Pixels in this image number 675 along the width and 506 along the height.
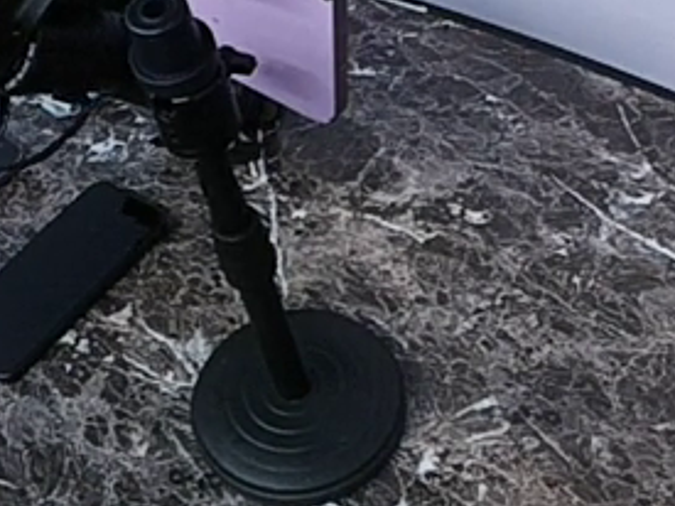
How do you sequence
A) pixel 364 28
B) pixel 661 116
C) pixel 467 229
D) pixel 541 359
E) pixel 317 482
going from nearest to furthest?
pixel 317 482, pixel 541 359, pixel 467 229, pixel 661 116, pixel 364 28

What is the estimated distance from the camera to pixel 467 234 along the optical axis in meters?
0.502

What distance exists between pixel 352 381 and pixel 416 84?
0.253m

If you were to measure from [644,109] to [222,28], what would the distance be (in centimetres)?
36.7

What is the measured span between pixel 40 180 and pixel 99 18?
0.692 feet

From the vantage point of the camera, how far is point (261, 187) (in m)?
0.540

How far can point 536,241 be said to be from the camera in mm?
494

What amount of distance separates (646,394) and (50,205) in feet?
1.299

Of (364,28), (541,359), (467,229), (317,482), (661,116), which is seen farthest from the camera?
(364,28)

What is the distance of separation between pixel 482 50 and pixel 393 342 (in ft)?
0.865

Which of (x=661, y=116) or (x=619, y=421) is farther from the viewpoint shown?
(x=661, y=116)

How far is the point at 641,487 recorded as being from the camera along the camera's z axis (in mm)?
392

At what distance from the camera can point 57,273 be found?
50.1 centimetres

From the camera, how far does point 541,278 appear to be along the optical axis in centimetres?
47.7

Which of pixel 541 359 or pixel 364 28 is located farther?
pixel 364 28

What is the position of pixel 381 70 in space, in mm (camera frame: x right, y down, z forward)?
(33, -133, 605)

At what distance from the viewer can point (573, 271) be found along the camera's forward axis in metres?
0.478

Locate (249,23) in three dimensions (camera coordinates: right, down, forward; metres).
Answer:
(-0.030, -0.081, 0.290)

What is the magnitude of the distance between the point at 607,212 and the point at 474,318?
0.382 feet

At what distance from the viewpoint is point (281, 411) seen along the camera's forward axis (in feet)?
1.361

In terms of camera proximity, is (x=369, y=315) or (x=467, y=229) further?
(x=467, y=229)

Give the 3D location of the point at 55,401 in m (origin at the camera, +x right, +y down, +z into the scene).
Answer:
(-0.158, 0.083, 0.450)

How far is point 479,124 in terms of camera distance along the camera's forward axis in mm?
561
